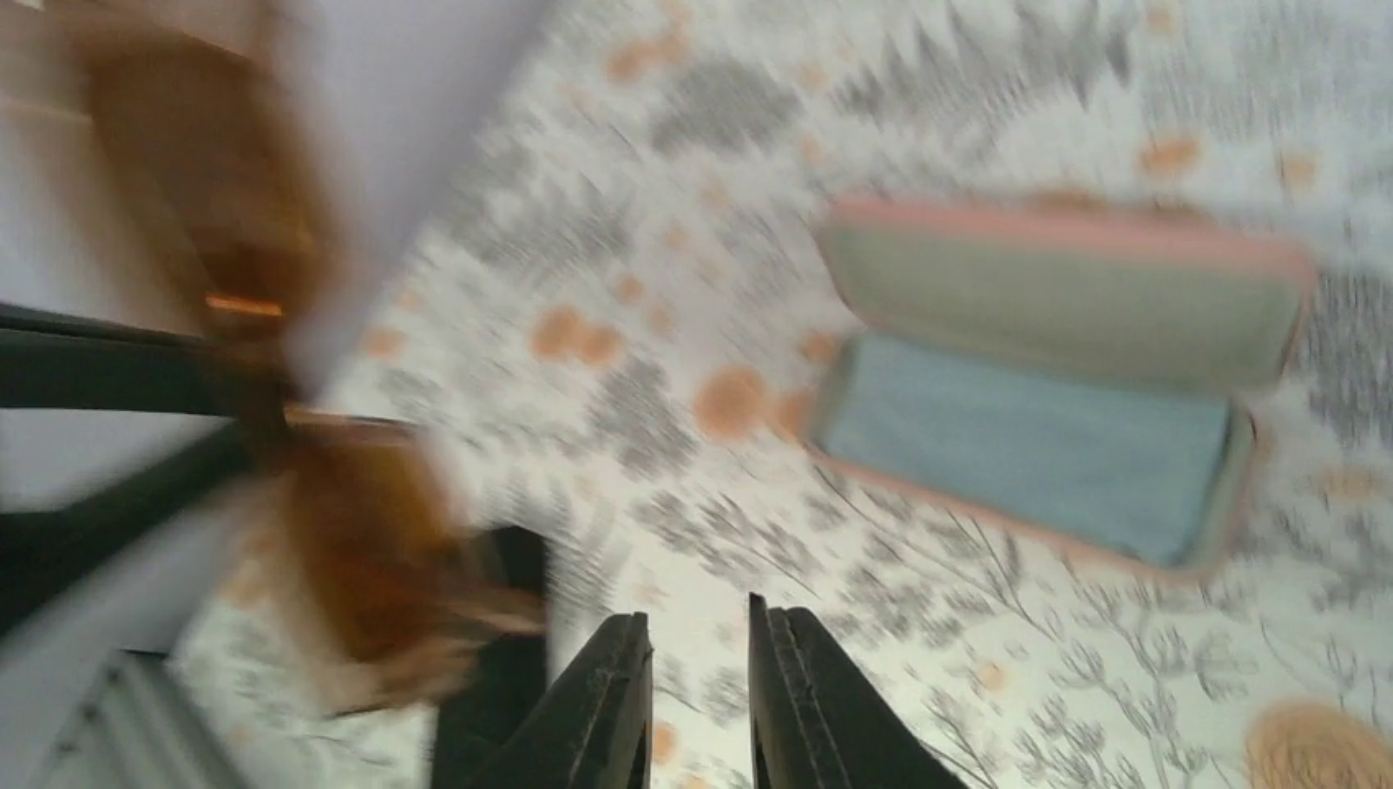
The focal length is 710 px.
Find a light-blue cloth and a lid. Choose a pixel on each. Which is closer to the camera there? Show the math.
Light-blue cloth: pixel (1089, 459), depth ~ 27.4 cm
Lid: pixel (1129, 299), depth ~ 23.5 cm
Comparison: 23.5 < 27.4
Closer to the camera: lid
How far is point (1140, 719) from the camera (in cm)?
23.4
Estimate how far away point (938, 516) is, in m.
0.293
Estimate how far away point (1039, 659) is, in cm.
25.5
